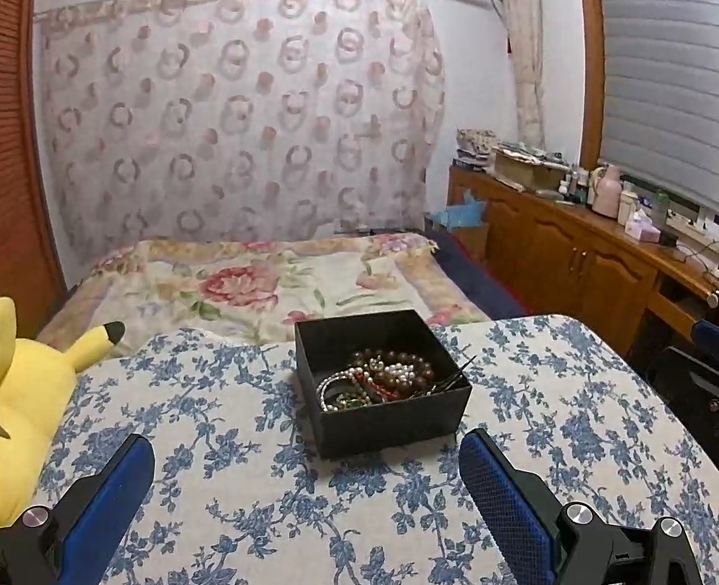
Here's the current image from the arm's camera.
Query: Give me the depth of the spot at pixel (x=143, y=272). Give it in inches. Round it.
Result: Somewhere near 45 inches.
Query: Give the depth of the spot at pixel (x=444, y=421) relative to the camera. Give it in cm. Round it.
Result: Maybe 31 centimetres.
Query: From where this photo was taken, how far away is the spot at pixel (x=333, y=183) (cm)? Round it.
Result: It's about 215 centimetres away.
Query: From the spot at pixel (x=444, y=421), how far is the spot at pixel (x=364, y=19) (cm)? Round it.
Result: approx 221 centimetres
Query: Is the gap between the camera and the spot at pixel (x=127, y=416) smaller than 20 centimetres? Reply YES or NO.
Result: NO.
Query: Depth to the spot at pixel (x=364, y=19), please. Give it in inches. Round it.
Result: I'd say 70 inches.
